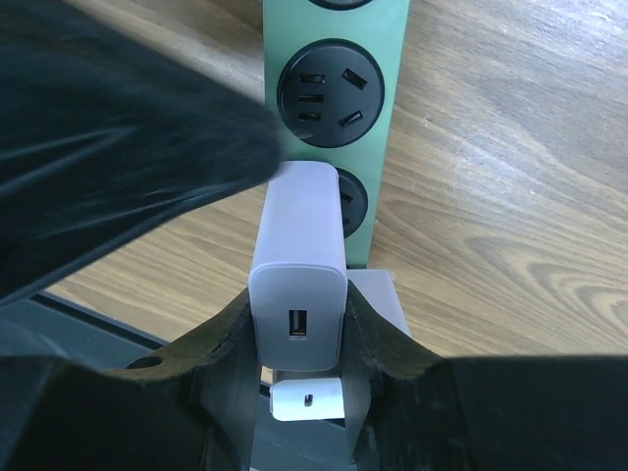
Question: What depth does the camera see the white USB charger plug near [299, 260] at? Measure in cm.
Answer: roughly 10.6 cm

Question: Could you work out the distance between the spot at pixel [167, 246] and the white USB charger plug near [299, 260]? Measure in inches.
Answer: roughly 6.2 in

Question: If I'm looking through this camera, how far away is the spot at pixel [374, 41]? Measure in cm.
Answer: roughly 12.2 cm

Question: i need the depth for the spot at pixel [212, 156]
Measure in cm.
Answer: roughly 8.7 cm

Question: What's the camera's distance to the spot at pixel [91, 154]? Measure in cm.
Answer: roughly 7.6 cm

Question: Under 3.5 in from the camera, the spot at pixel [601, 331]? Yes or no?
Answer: no

